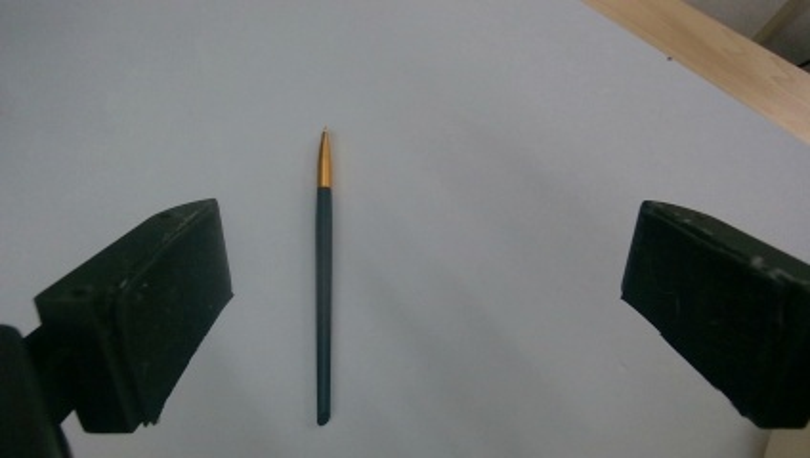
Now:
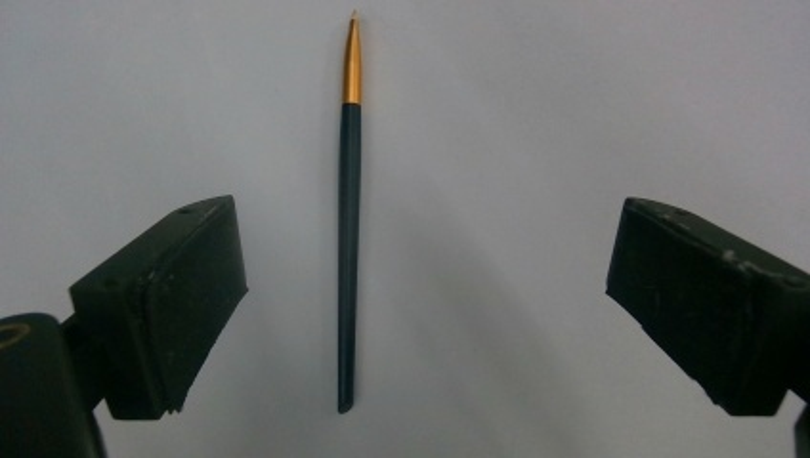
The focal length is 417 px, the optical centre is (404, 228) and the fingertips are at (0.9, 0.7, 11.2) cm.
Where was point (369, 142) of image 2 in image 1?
[339, 214]
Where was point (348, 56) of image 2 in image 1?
[321, 155]
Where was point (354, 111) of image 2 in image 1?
[326, 192]
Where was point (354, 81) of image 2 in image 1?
[326, 172]
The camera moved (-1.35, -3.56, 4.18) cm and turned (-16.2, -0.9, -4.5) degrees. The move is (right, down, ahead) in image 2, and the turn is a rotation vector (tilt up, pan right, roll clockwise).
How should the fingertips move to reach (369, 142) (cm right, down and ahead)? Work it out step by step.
Same point in image 1: (339, 214)
Lens distortion: small
With the camera's turn undone = (339, 214) rotated by (16.2, 0.9, 4.5) degrees = (349, 87)
Shift in y = 87 - 142 = -55 px
Pixels from centre = 87 - 228 = -141 px
Depth = (focal length * move down - pixels from centre * move ahead) / shift = (417 * (-3.56) - (-141) * 4.18) / (-55) = (-1484.52 - (-589.38)) / (-55) = -895.14 / (-55) = 16.3 cm
Right of the camera = (x - centre x) * depth / focal length = (369 - 404) * 16.3 / 417 = -1.4 cm
Down from the camera = (y - centre y) * depth / focal length = (142 - 228) * 16.3 / 417 = -3.4 cm
From the fingertips = (right, down, depth) - fingertips = (-1.4, -3.4, 16.3) - (0.9, 0.7, 11.2) = (-2.3, -4.1, 5.1) cm
Between the fingers? no
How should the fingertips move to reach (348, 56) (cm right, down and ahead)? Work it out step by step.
Same point in image 1: (321, 155)
Lens distortion: small
With the camera's turn undone = (321, 155) rotated by (16.2, 0.9, 4.5) degrees = (331, 17)
Shift in y = 17 - 56 = -39 px
Pixels from centre = 17 - 228 = -211 px
Depth = (focal length * move down - pixels from centre * move ahead) / shift = (417 * (-3.56) - (-211) * 4.18) / (-39) = (-1484.52 - (-881.98)) / (-39) = -602.54 / (-39) = 15.4 cm
Right of the camera = (x - centre x) * depth / focal length = (348 - 404) * 15.4 / 417 = -2.1 cm
Down from the camera = (y - centre y) * depth / focal length = (56 - 228) * 15.4 / 417 = -6.4 cm
From the fingertips = (right, down, depth) - fingertips = (-2.1, -6.4, 15.4) - (0.9, 0.7, 11.2) = (-3.0, -7.1, 4.2) cm
Between the fingers? no
